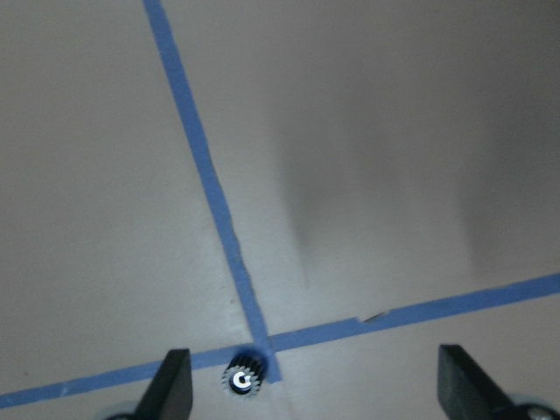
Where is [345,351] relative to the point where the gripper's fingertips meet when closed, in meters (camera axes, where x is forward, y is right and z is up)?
(0.059, 0.022, -0.019)

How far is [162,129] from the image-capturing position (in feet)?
0.71

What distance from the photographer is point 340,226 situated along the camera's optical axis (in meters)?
0.21

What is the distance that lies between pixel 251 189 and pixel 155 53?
0.280ft

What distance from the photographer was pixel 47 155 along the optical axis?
232 millimetres

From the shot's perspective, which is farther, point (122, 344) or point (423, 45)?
point (122, 344)

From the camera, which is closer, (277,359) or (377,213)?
(377,213)

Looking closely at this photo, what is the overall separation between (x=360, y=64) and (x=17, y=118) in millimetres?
193

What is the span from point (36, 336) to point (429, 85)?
27.2 cm

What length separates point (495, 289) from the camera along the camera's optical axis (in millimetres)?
199

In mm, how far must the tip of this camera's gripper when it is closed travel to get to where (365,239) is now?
70

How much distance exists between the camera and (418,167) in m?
0.20

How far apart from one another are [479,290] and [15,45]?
0.915 ft

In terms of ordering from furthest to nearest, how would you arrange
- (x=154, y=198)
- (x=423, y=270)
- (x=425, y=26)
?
1. (x=154, y=198)
2. (x=423, y=270)
3. (x=425, y=26)

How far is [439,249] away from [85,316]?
0.681 ft

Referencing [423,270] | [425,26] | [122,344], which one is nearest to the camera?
[425,26]

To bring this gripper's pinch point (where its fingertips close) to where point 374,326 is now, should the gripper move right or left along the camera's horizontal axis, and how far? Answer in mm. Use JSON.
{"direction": "right", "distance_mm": 37}

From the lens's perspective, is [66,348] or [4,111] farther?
[66,348]

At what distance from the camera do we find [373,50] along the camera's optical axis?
189 mm

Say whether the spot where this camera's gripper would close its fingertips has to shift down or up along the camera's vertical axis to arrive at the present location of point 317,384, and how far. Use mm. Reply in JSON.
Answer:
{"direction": "down", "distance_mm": 39}

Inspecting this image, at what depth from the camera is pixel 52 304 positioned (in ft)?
0.82

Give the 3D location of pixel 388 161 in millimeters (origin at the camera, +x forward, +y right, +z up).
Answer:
(197, 51, 24)

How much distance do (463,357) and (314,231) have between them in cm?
9.6

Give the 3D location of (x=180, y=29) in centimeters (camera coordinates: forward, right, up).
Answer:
(20.5, -5.1, 9.1)

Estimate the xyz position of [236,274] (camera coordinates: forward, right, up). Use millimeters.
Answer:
(223, -25, -35)

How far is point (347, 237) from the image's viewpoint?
208mm

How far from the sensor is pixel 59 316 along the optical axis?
25.1 cm
